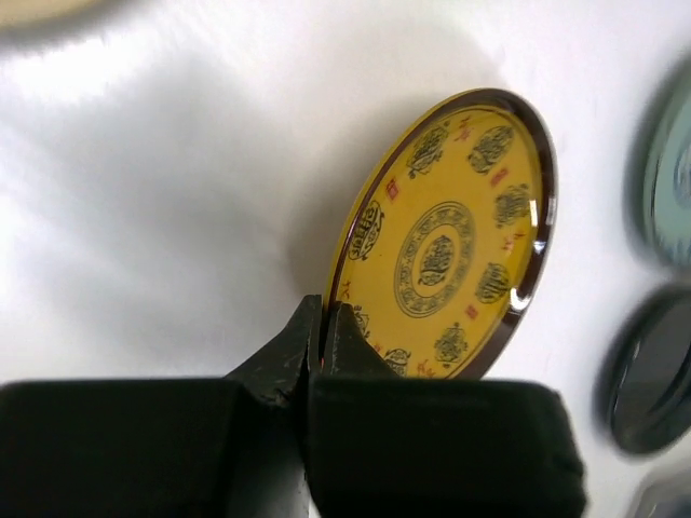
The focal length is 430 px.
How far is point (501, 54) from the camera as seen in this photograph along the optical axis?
0.641 ft

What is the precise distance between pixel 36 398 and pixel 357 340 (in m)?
0.076

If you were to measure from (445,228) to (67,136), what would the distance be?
5.75 inches

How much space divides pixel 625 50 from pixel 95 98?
261 millimetres

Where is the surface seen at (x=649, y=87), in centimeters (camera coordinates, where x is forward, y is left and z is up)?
(24.7, -17.9, 10.3)

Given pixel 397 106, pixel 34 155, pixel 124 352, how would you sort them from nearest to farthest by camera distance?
pixel 34 155 → pixel 124 352 → pixel 397 106

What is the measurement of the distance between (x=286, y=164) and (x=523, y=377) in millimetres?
205

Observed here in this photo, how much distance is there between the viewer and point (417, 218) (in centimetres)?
17.6

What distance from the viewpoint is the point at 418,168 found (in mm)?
165

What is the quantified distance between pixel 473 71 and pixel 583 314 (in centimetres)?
18.1

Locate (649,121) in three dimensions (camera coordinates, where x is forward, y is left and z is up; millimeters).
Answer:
(255, -185, 86)

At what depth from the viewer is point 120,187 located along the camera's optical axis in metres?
0.143

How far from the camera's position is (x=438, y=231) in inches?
7.35

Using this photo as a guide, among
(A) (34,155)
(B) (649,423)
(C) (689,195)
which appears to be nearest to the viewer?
(A) (34,155)

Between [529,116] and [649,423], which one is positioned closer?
[529,116]

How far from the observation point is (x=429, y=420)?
3.2 cm

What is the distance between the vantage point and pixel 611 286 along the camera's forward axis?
285mm

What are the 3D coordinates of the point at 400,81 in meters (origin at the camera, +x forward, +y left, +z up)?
(0.177, -0.023, 0.076)

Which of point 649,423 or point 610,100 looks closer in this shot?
point 610,100

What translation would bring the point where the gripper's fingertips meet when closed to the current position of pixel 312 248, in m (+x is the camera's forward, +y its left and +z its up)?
(0.031, 0.008, 0.023)

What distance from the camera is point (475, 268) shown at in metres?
0.208

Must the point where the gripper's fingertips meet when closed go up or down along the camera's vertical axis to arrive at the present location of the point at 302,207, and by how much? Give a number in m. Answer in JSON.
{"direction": "up", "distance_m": 0.039}

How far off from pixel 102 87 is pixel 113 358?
9.6cm

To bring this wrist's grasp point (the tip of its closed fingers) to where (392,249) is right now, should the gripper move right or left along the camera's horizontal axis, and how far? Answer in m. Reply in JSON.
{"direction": "right", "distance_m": 0.025}

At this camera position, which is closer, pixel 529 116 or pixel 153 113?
pixel 153 113

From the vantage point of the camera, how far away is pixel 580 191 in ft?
0.804

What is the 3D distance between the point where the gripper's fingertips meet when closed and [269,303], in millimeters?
40
